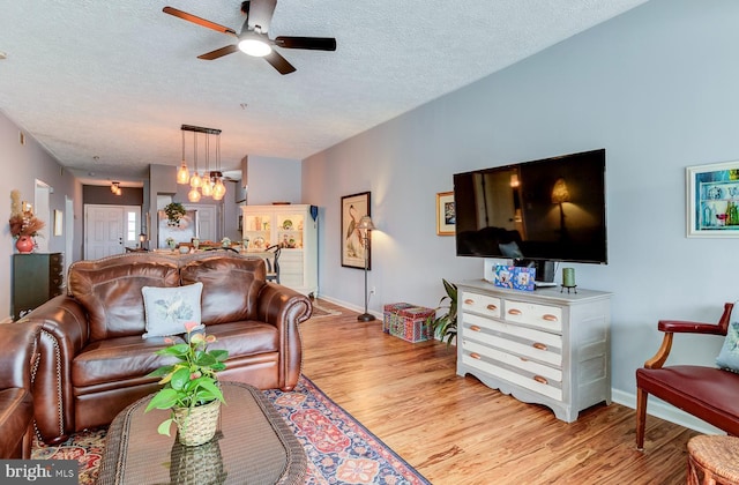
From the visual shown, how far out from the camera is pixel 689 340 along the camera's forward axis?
2385 millimetres

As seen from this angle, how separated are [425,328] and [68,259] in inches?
398

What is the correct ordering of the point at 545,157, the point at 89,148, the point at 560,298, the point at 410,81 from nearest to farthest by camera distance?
the point at 560,298 → the point at 545,157 → the point at 410,81 → the point at 89,148

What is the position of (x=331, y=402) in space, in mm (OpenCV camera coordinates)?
(-269, 1146, 2701)

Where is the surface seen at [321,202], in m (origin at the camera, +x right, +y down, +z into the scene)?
(-0.88, -0.73, 6.93)

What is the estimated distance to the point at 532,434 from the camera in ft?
7.54

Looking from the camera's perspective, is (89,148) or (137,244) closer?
(89,148)

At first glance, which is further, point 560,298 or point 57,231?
point 57,231

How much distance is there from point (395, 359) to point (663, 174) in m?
2.57

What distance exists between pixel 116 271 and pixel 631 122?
3889mm

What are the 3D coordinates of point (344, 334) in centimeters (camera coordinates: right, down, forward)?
(-30, 110, 451)

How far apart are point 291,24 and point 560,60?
84.8 inches

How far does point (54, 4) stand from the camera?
2.50 m

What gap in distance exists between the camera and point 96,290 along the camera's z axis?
2.70 metres

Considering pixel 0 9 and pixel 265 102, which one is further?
pixel 265 102

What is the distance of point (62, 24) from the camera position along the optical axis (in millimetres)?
2742

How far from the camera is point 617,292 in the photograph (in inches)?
108

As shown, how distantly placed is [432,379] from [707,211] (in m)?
2.20

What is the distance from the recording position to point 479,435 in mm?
2281

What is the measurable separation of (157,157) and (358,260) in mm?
4775

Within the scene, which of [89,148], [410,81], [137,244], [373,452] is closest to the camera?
[373,452]

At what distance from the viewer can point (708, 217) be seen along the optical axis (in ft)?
7.54

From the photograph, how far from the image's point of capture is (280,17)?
2.68 m
